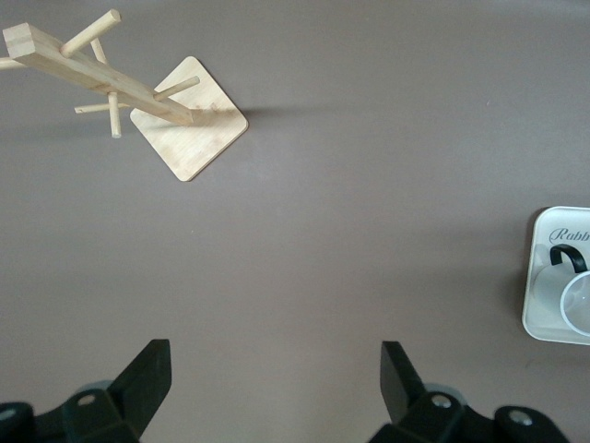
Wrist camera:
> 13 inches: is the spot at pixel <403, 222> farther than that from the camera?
yes
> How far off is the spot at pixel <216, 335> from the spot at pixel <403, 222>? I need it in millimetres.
approximately 397 millimetres
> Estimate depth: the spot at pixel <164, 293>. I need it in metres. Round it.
approximately 0.67 metres
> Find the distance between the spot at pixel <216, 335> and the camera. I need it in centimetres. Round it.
approximately 67 centimetres
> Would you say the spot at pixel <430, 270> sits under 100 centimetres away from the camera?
yes
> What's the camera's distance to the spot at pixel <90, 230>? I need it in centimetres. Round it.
approximately 68 centimetres
